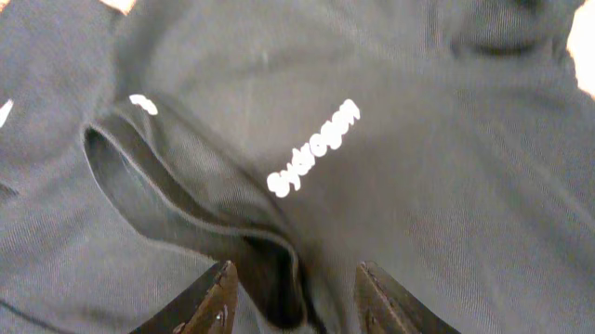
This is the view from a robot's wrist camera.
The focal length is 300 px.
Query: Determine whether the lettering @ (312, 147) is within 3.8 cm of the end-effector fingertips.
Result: No
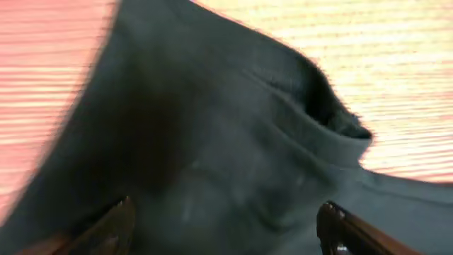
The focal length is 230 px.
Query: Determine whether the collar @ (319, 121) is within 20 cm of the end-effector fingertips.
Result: Yes
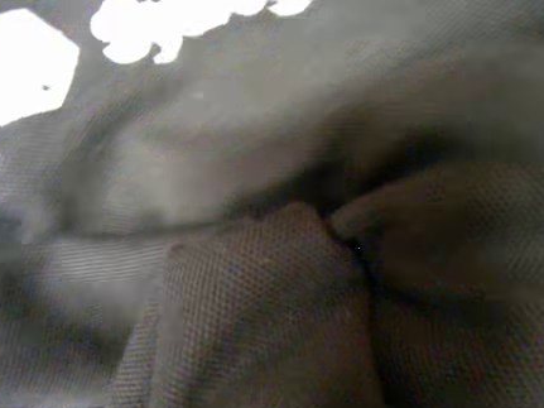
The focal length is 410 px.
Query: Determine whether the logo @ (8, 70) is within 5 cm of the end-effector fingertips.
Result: No
